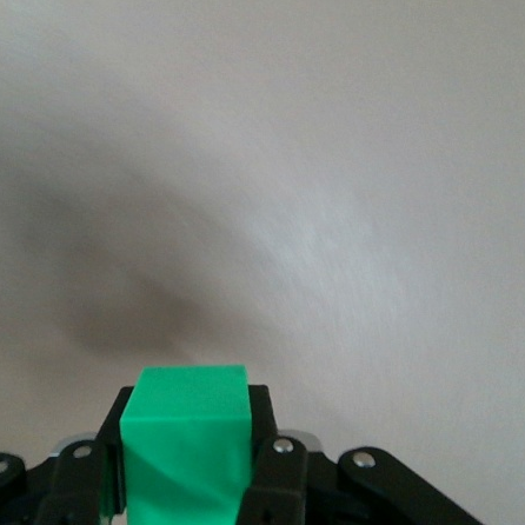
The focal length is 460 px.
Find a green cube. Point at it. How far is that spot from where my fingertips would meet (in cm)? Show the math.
Where the fingertips would meet: at (194, 410), depth ≈ 16.4 cm
Green cube: at (186, 425), depth ≈ 11.7 cm
Forward = object depth − fingertip depth = 11.7 − 16.4 = -4.7 cm
Right of the fingertips ≈ 0.1 cm
Down from the fingertips ≈ -1.3 cm
Straight-line distance = √(forward² + right² + down²) = √((-4.7)² + 0.1² + (-1.3)²) = 4.9 cm
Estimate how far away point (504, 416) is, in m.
0.224
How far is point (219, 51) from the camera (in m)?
0.208
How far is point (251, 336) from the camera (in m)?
0.220
